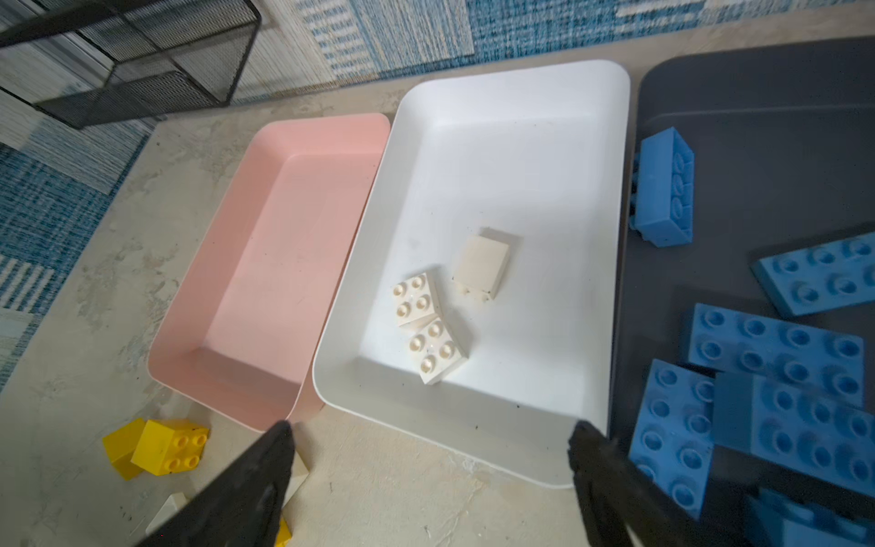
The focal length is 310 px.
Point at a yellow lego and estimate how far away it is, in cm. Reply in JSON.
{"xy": [171, 443], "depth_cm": 25.3}
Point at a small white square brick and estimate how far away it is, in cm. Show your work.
Position in the image: (439, 356)
Edge pixels: (420, 331), (448, 373)
Size in the image = √((448 - 420)² + (373 - 331)²) = 50 px
Actual size ≈ 3.4 cm
Depth = focal length · actual size / size in the image = 310 · 3.4 / 50 = 21.1 cm
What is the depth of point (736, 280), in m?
0.18
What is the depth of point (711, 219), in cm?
20.2
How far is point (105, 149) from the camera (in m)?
0.55
